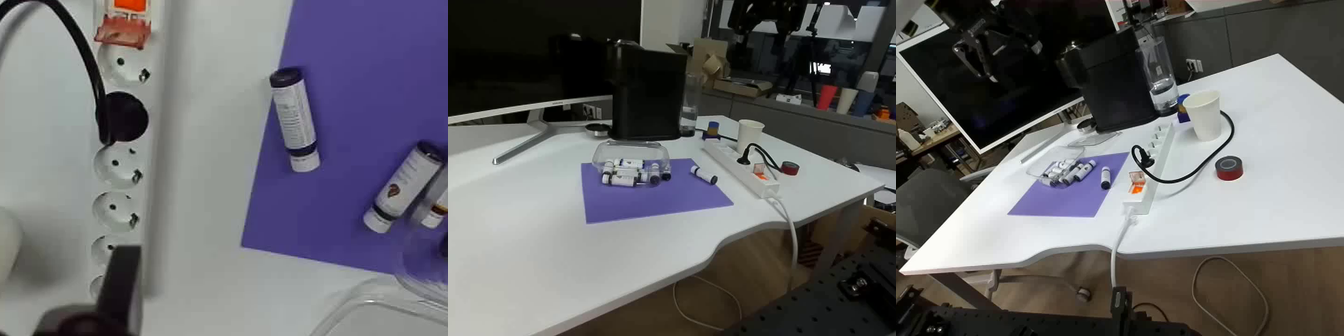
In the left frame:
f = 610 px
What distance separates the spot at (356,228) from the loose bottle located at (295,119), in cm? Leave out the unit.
12.6
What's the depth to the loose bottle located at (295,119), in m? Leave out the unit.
0.455
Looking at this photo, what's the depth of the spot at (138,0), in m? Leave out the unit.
0.413
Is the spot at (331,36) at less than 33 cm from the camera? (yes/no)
No
